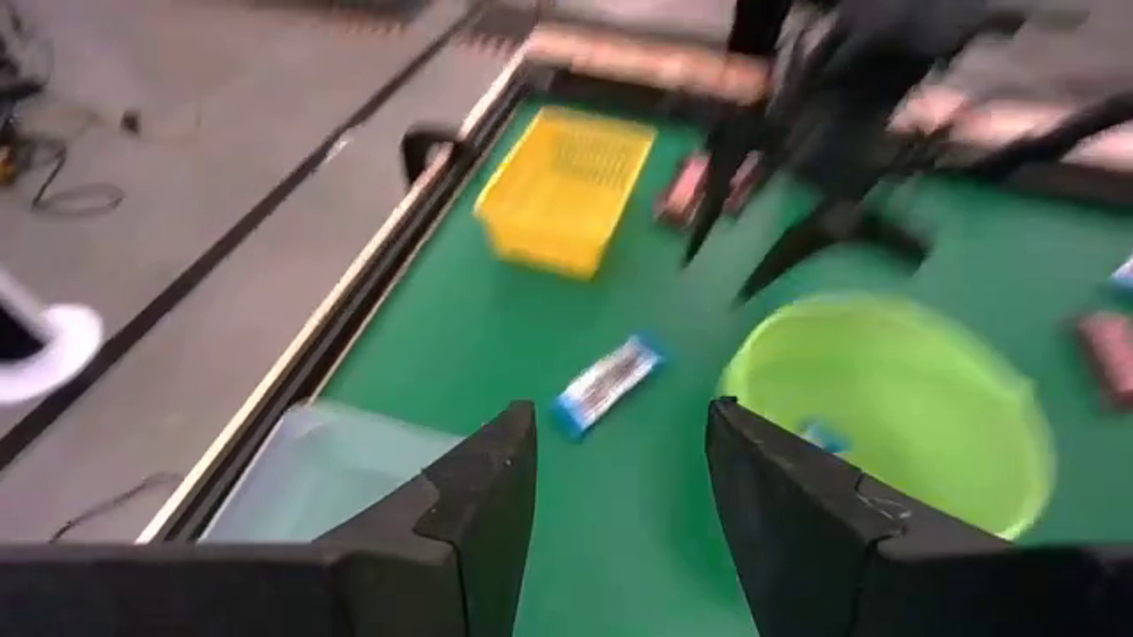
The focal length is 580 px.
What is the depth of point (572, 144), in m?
0.552
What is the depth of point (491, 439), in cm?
8.7
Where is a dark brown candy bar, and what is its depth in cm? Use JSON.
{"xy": [1103, 328], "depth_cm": 44.3}
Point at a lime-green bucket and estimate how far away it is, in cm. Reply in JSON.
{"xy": [859, 363], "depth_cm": 35.2}
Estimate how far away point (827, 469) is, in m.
0.075
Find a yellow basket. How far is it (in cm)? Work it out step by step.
Position in the image: (560, 186)
Opposite edges: (502, 161), (621, 213)
Span in the image = sqrt((621 - 502)^2 + (213 - 161)^2) = 130 px
Physical span ≈ 12.0 cm
Depth = focal length * physical span / span in the image = 580 * 12.0 / 130 = 53.5 cm
